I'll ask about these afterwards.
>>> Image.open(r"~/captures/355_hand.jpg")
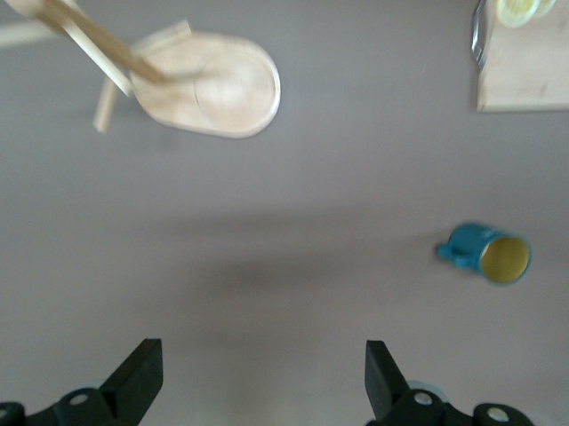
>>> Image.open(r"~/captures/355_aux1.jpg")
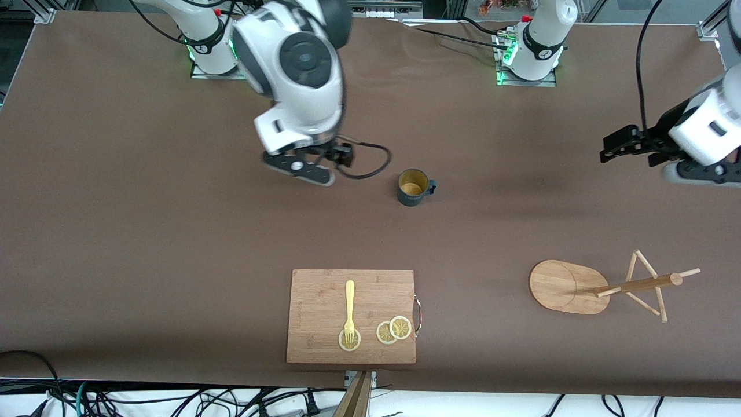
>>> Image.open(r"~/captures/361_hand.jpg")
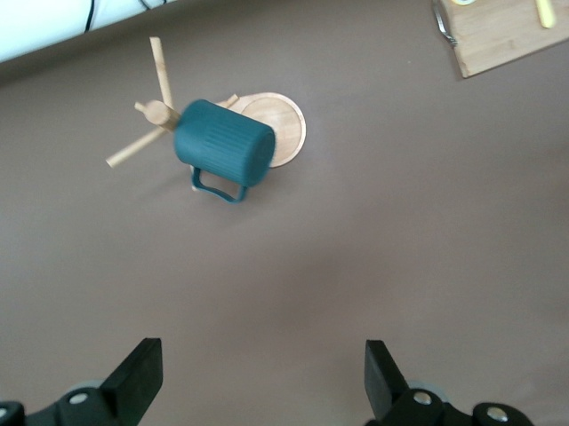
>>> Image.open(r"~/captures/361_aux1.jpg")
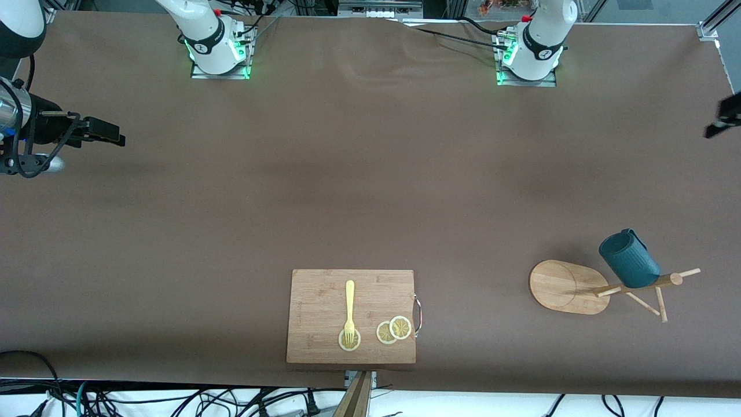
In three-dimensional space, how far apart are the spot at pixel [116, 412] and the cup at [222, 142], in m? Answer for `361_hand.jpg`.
0.305

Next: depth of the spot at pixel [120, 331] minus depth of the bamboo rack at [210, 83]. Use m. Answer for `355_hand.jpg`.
0.077

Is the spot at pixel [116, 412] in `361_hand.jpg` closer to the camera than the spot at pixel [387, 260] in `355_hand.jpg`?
Yes.

